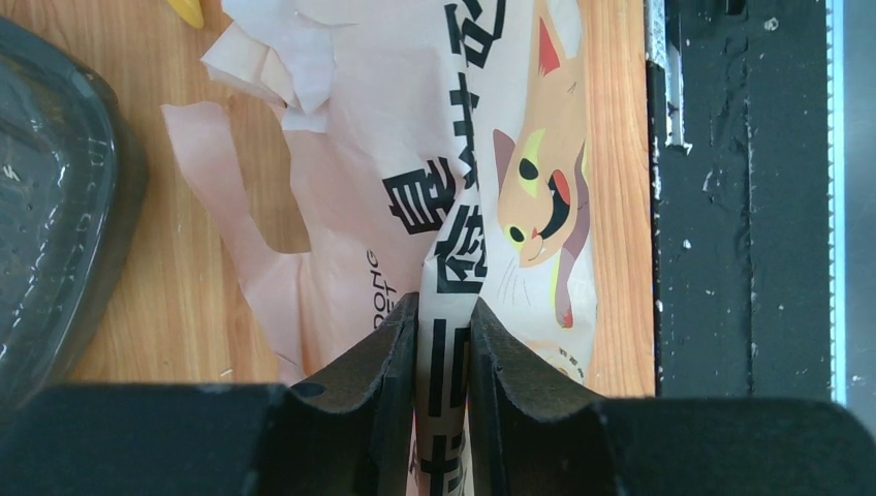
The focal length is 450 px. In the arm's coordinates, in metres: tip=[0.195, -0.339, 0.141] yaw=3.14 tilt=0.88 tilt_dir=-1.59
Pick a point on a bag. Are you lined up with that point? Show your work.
Bag: pixel (420, 92)
Where the gripper would land, going straight down: (441, 304)
Gap right in the picture ≈ -0.006 m
Gap up in the picture ≈ 0.055 m
Picture right, in the arm's axes = (cos(yaw), sin(yaw)) = (cos(3.14), sin(3.14)) = (-1.000, 0.002)
Picture up, in the arm's axes = (-sin(yaw), cos(yaw)) = (-0.002, -1.000)
Move = gap right × picture right + gap up × picture up = -0.006 × (-1.000, 0.002) + 0.055 × (-0.002, -1.000) = (0.006, -0.055) m
New position = tip + move = (0.195, -0.339) + (0.006, -0.055) = (0.201, -0.394) m
Distance to move = √(0.006² + (-0.055)²) = 0.055 m
Lined up (within 0.02 m)? 0.055 ≥ 0.02, so no
